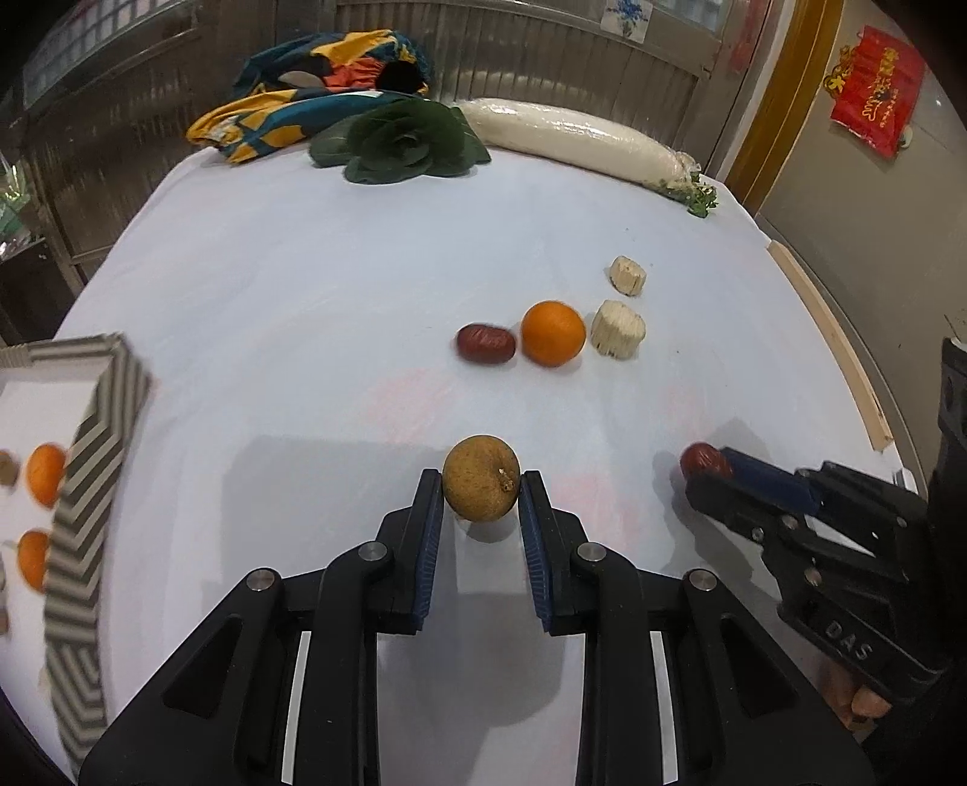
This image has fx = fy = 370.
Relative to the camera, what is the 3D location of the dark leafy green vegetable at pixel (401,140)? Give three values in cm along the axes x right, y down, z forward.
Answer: (-7.3, -23.9, 28.6)
